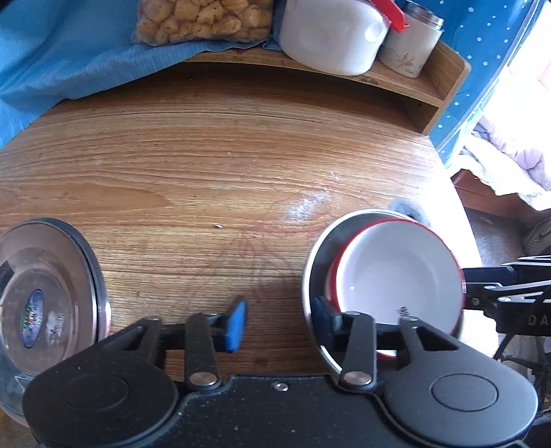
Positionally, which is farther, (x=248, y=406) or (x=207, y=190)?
(x=207, y=190)

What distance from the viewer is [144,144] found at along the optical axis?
9.64 inches

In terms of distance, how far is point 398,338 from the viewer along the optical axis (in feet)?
0.262

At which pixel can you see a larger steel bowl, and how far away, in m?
(315, 257), 0.148 m

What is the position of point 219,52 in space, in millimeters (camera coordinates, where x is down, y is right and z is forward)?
(-191, -63, 244)

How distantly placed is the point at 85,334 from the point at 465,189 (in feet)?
4.400

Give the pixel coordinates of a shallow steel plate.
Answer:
(49, 296)

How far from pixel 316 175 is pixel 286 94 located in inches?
5.80

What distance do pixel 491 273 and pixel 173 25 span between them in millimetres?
384

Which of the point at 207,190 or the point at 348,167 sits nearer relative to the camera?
the point at 207,190

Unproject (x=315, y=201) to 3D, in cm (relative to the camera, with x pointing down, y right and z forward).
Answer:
(-2.0, 3.6, 23.8)

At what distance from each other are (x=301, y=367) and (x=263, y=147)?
20.6cm

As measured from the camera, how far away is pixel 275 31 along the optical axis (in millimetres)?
250

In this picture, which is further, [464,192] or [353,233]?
[464,192]

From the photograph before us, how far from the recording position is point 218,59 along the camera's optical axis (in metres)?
0.249

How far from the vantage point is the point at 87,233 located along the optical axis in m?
0.186

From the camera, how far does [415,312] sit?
13.9cm

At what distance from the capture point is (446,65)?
0.260 meters

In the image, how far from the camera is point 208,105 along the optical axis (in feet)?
0.951
